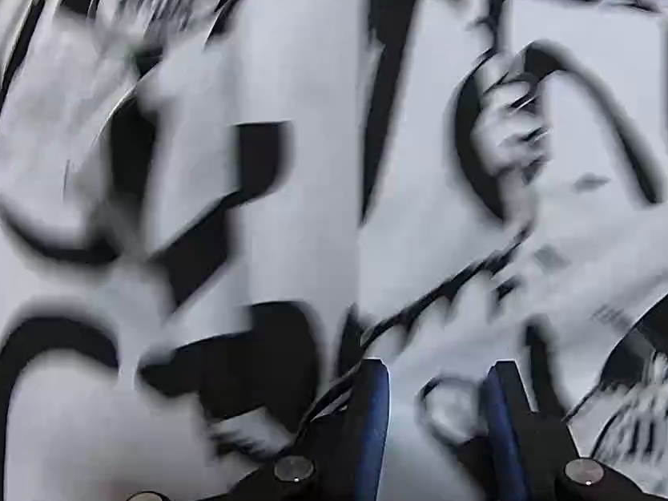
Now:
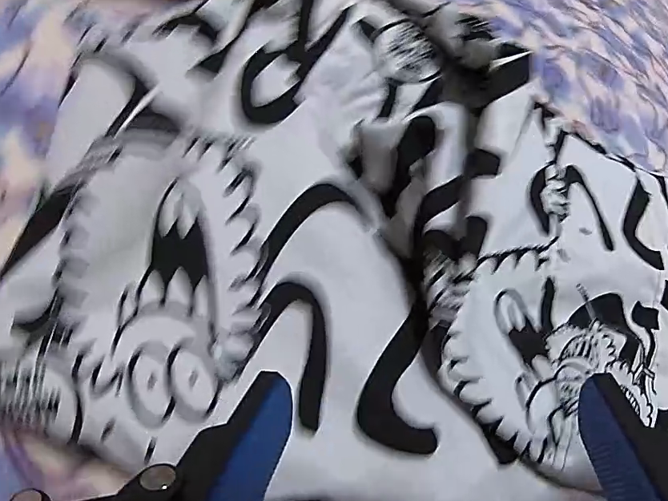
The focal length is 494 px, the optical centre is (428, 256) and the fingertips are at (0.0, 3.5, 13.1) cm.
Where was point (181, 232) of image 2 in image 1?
out of view
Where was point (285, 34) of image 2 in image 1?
out of view
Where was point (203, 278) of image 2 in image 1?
out of view
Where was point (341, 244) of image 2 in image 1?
[74, 426]
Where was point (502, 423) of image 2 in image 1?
out of view
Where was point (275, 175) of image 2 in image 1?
out of view
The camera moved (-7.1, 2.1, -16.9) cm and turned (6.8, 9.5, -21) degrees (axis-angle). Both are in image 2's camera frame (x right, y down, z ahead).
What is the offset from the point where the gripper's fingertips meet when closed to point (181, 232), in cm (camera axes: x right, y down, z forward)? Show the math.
In image 1: out of view, so can't triangulate
Estimated depth ≈ 20.6 cm
Right of the camera ≈ -11.4 cm
Down from the camera ≈ -1.1 cm
From the fingertips = (right, down, depth) − fingertips = (-11.4, -1.1, 20.6) − (0.0, 3.5, 13.1) = (-11.4, -4.6, 7.5) cm
Between the fingers? no
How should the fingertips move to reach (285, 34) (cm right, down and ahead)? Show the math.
In image 1: out of view, so can't triangulate
Estimated depth ≈ 24.9 cm
Right of the camera ≈ -8.1 cm
Down from the camera ≈ -12.5 cm
From the fingertips = (right, down, depth) − fingertips = (-8.1, -12.5, 24.9) − (0.0, 3.5, 13.1) = (-8.1, -16.0, 11.8) cm
Between the fingers? no
